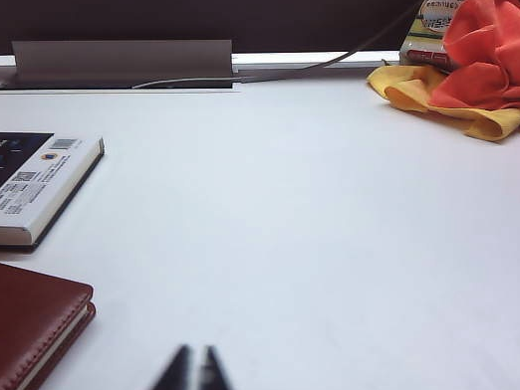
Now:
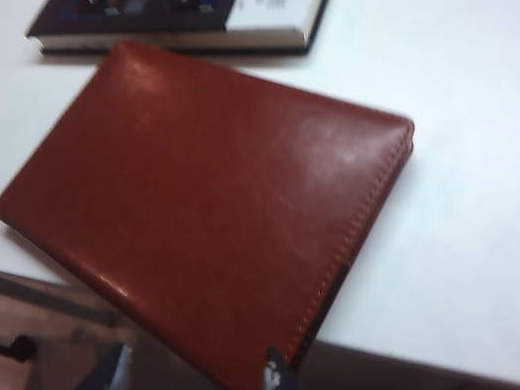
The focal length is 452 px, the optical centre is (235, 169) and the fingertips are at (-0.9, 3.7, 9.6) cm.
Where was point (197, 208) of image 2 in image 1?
out of view
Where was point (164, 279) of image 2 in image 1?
out of view
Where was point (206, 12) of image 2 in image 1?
out of view
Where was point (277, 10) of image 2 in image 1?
[12, 215]
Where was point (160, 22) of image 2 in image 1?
out of view
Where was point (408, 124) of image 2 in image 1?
[89, 289]
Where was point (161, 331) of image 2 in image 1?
out of view
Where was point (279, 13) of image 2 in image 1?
[13, 217]
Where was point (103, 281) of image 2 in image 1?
out of view
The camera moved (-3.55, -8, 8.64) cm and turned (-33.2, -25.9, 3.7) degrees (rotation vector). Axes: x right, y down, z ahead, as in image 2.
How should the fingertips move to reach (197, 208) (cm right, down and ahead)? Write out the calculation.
Match in image 1: out of view, so can't triangulate
Depth ~ 23.3 cm
Right of the camera = (x - centre x) * depth / focal length = (197 - 235) * 23.3 / 452 = -2.0 cm
Down from the camera = (y - centre y) * depth / focal length = (208 - 169) * 23.3 / 452 = 2.0 cm
Offset = (right, down, depth) - fingertips = (-2.0, 2.0, 23.3) - (-0.9, 3.7, 9.6) = (-1.1, -1.7, 13.7) cm
Would closing now pinch that exact spot? no
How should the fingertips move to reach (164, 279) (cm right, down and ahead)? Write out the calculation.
Match in image 1: out of view, so can't triangulate
Depth ~ 22.0 cm
Right of the camera = (x - centre x) * depth / focal length = (164 - 235) * 22.0 / 452 = -3.5 cm
Down from the camera = (y - centre y) * depth / focal length = (279 - 169) * 22.0 / 452 = 5.4 cm
Offset = (right, down, depth) - fingertips = (-3.5, 5.4, 22.0) - (-0.9, 3.7, 9.6) = (-2.6, 1.7, 12.4) cm
Would closing now pinch that exact spot? no
